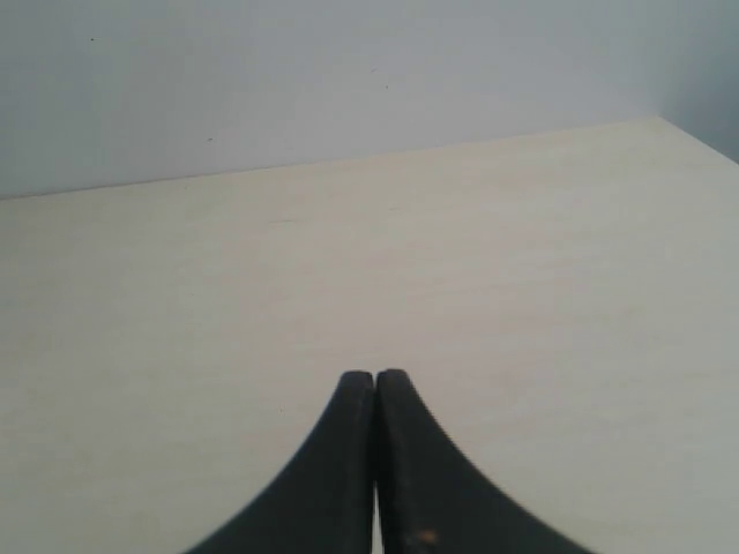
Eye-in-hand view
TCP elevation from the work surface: 0.176 m.
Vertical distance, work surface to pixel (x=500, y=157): 0.000 m.
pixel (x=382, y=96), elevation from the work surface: 0.069 m.
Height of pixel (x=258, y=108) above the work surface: 0.072 m.
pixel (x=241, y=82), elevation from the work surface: 0.102 m.
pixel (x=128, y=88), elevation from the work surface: 0.108 m.
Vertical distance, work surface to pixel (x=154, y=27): 0.164 m.
